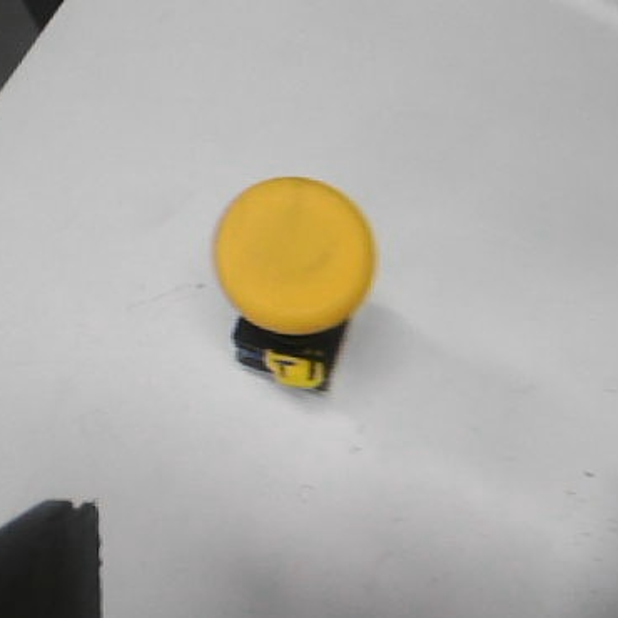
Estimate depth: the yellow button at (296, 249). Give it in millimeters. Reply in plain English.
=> Relative to the camera, the yellow button at (296, 249) sits at a depth of 189 millimeters.
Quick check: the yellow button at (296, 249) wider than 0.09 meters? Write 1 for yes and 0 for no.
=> 0
